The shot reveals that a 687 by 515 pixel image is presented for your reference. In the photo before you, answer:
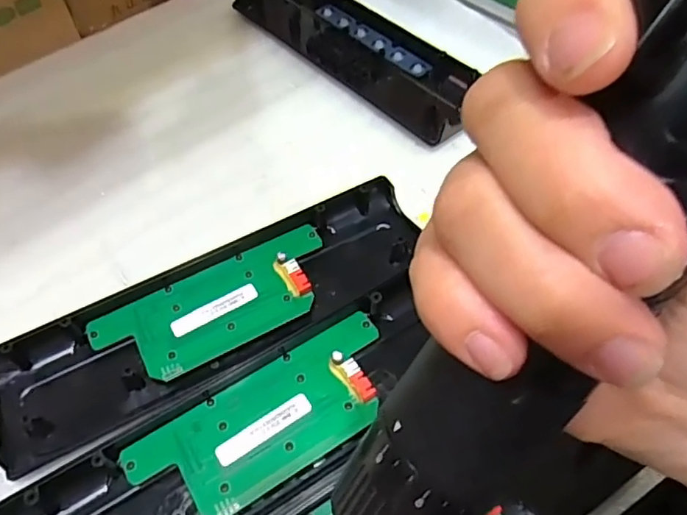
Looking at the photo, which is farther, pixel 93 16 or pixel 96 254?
pixel 93 16

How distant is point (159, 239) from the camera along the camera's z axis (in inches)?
13.87

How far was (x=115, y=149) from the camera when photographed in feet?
1.324

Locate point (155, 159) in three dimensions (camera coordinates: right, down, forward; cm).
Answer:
(-13.3, -7.0, 39.3)

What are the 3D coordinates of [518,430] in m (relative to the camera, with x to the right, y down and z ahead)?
(0.038, 0.038, 0.123)

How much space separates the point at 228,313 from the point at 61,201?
0.162 m

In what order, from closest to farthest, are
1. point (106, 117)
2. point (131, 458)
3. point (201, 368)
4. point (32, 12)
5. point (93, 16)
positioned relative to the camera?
point (131, 458)
point (201, 368)
point (106, 117)
point (32, 12)
point (93, 16)

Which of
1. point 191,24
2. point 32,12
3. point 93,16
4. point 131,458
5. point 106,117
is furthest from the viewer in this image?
point 93,16

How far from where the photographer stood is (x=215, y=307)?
12.13 inches

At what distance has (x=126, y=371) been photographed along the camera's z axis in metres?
0.294

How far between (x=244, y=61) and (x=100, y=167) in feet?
0.477

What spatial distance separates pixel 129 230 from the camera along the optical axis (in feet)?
1.177

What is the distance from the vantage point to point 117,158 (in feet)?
1.307

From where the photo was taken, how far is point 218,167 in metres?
0.382

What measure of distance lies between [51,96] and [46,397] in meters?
0.271

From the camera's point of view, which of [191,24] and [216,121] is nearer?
[216,121]

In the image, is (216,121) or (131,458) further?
(216,121)

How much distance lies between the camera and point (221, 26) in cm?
49.2

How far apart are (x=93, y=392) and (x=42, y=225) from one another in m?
0.137

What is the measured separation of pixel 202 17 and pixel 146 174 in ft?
0.648

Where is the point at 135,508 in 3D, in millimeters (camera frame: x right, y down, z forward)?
(-97, 117, 258)

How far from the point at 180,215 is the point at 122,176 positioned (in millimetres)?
60

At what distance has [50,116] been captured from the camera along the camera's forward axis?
0.430 meters
